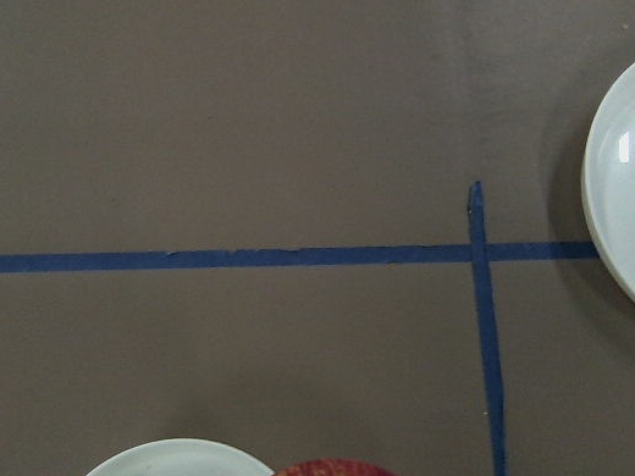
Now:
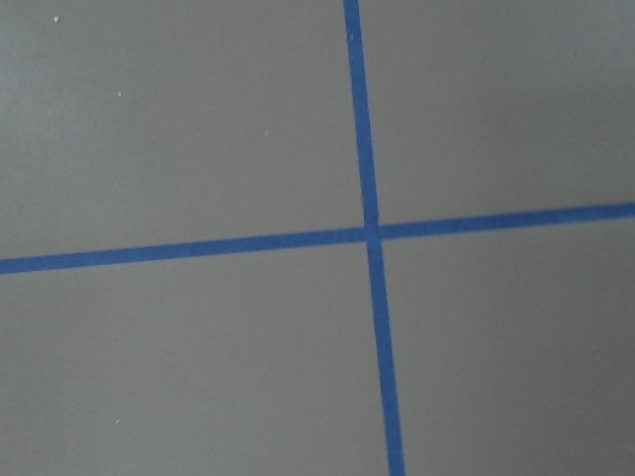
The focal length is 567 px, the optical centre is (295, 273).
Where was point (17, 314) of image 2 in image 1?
out of view
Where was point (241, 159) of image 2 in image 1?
out of view
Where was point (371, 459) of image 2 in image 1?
out of view
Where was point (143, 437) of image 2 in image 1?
out of view
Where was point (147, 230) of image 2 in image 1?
out of view
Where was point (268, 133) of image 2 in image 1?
out of view
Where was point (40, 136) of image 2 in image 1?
out of view
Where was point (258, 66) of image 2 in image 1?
out of view
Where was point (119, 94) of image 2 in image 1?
out of view
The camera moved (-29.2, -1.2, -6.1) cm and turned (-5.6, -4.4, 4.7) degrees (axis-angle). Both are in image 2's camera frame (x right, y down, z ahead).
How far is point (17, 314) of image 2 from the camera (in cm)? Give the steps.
In image 1: out of view, so can't triangulate
Estimated depth ≈ 38.1 cm
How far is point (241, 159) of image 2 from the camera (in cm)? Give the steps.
In image 1: out of view, so can't triangulate
Estimated depth ≈ 37.5 cm
